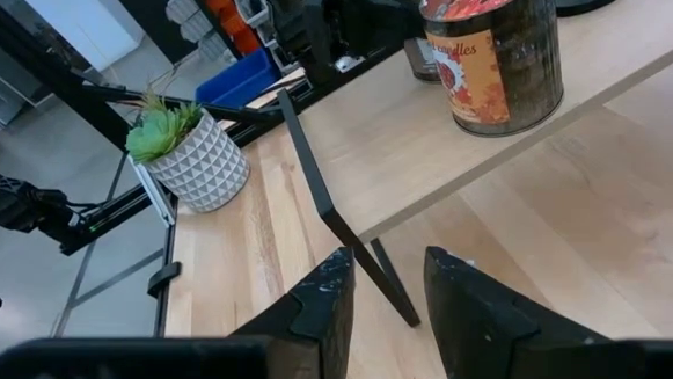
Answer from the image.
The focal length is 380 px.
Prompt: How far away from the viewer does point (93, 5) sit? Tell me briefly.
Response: Seen from the camera, point (93, 5) lies at a depth of 4.643 meters.

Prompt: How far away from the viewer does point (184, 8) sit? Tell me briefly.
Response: Seen from the camera, point (184, 8) lies at a depth of 2.512 meters.

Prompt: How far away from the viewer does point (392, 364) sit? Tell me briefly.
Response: Seen from the camera, point (392, 364) lies at a depth of 0.336 meters.

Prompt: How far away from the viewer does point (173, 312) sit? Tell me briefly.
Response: Seen from the camera, point (173, 312) lies at a depth of 0.526 meters.

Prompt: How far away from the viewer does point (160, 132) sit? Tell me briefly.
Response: Seen from the camera, point (160, 132) lies at a depth of 0.568 meters.

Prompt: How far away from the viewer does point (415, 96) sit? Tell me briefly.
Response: Seen from the camera, point (415, 96) lies at a depth of 0.335 meters.

